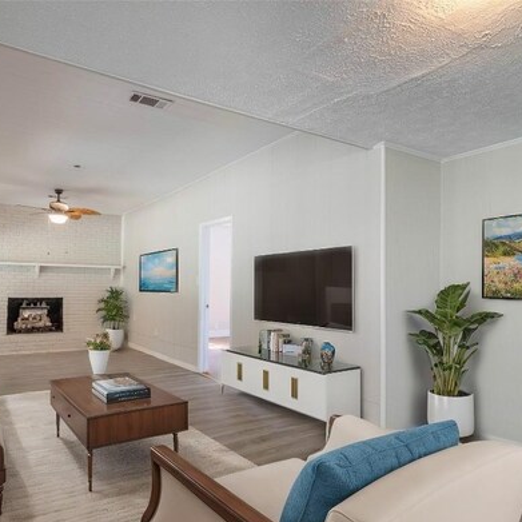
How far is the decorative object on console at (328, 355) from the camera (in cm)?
379.1
